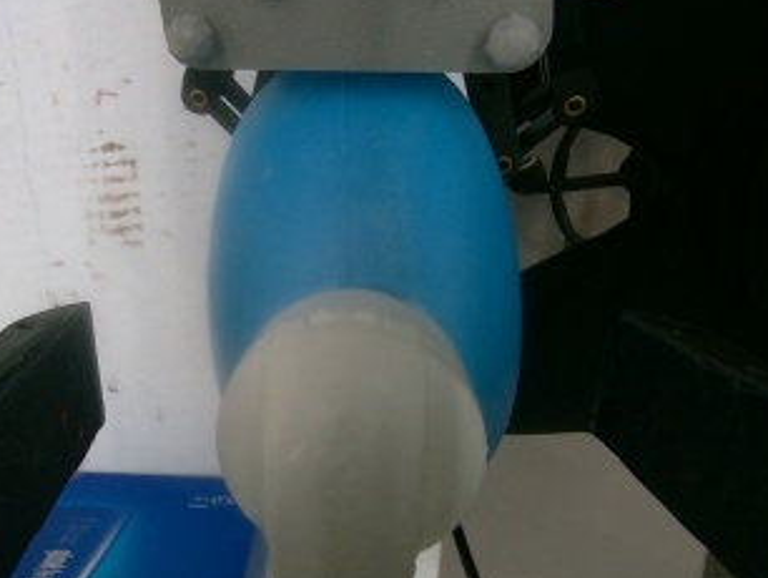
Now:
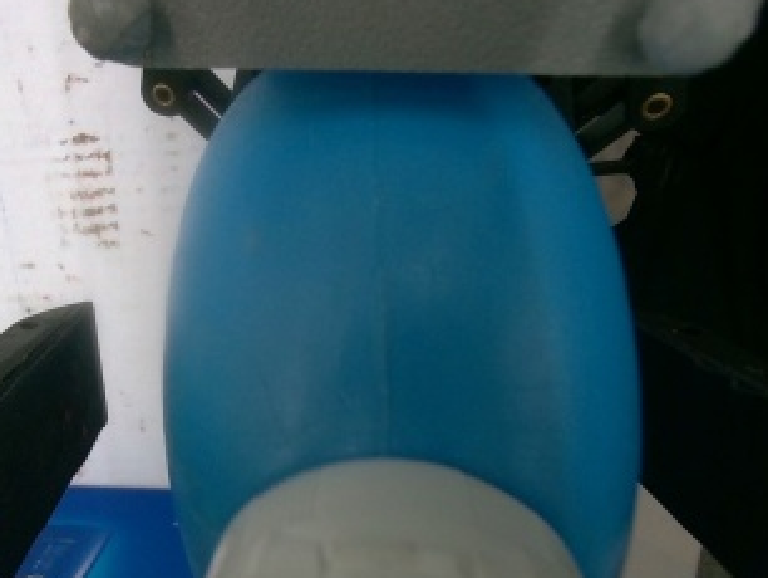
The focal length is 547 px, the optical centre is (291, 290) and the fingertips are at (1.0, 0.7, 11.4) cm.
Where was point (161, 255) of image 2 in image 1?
[180, 252]
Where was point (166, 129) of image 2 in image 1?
[187, 138]
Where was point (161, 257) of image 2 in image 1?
[180, 254]
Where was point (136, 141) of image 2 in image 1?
[160, 150]
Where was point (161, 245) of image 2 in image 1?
[181, 242]
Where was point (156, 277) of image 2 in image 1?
[175, 274]
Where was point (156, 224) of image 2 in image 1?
[176, 225]
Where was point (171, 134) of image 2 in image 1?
[192, 143]
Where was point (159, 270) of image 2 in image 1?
[177, 266]
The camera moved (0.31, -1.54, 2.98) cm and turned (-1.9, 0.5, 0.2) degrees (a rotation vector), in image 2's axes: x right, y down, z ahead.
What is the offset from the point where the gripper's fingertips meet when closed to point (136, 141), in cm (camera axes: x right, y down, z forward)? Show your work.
Match in image 1: (160, 150)
Lens distortion: small
Without the rotation = (160, 150) rotated by (1.9, -0.5, -0.2) degrees = (153, 131)
Disparity in x = 153 - 136 = 17 px
Pixels from centre = 153 - 291 = -138 px
Depth = (focal length × move right - pixels from centre × move ahead) / disparity = (547 × 0.31 - (-138) × 2.98) / 17 = (169.57 - (-411.24)) / 17 = 580.81 / 17 = 34.2 cm
Right of the camera = (x - centre x) × depth / focal length = (136 - 291) × 34.2 / 547 = -9.7 cm
Down from the camera = (y - centre y) × depth / focal length = (141 - 290) × 34.2 / 547 = -9.3 cm
Offset = (right, down, depth) - fingertips = (-9.7, -9.3, 34.2) - (1.0, 0.7, 11.4) = (-10.7, -10.0, 22.8) cm
Would the fingertips close on that exact spot? no
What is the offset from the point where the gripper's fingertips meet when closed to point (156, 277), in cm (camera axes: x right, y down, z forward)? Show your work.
Match in image 1: (175, 274)
Lens distortion: small
Without the rotation = (175, 274) rotated by (1.9, -0.5, -0.2) degrees = (170, 256)
Disparity in y = 256 - 277 = -21 px
Pixels from centre = 256 - 290 = -34 px
Depth = (focal length × move down - pixels from centre × move ahead) / disparity = (547 × (-1.54) - (-34) × 2.98) / (-21) = (-842.38 - (-101.32)) / (-21) = -741.06 / (-21) = 35.3 cm
Right of the camera = (x - centre x) × depth / focal length = (156 - 291) × 35.3 / 547 = -8.7 cm
Down from the camera = (y - centre y) × depth / focal length = (277 - 290) × 35.3 / 547 = -0.8 cm
Offset = (right, down, depth) - fingertips = (-8.7, -0.8, 35.3) - (1.0, 0.7, 11.4) = (-9.7, -1.5, 23.9) cm
Would the fingertips close on that exact spot? no
